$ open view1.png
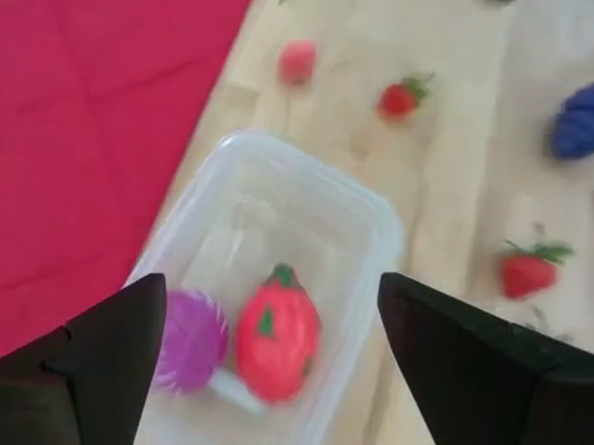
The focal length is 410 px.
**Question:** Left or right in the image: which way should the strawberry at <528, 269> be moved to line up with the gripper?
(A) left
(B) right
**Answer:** (A) left

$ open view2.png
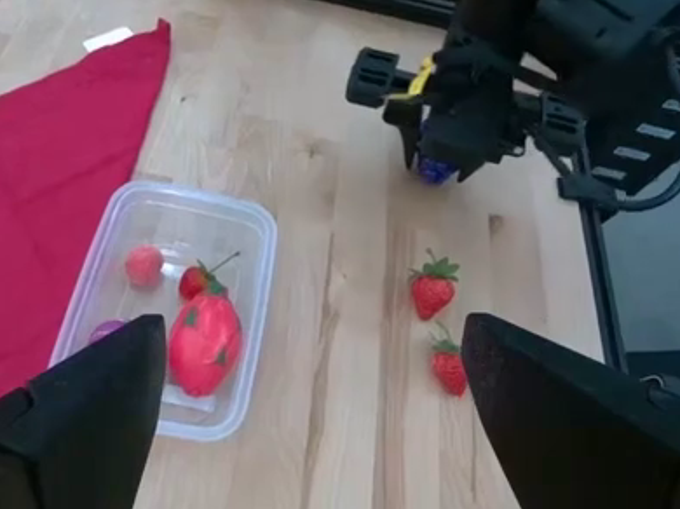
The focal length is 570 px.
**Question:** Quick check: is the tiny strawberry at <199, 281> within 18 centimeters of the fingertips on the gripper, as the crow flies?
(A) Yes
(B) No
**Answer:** (B) No

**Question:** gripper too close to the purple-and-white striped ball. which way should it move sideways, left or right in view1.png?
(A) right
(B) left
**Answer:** (A) right

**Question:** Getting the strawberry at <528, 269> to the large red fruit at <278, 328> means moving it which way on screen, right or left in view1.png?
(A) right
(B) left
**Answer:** (B) left

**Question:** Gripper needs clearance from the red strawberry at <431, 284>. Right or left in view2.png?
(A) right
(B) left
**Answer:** (B) left

